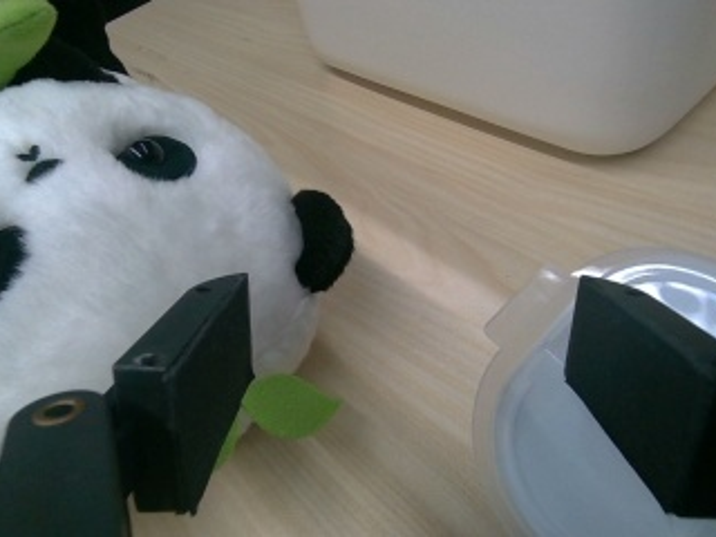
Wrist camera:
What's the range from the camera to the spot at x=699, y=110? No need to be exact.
23 cm.
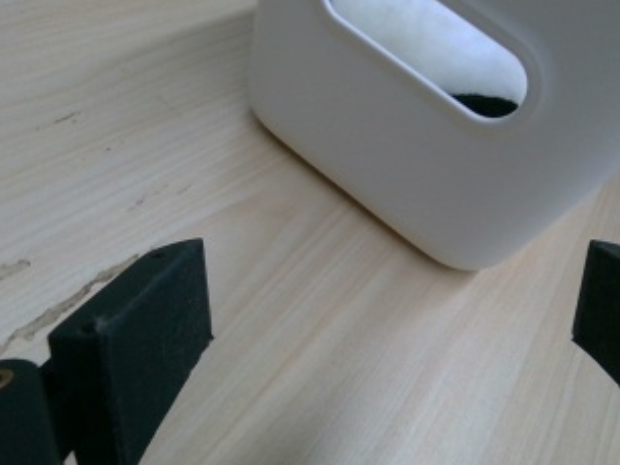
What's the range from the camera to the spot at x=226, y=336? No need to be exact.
18 cm.
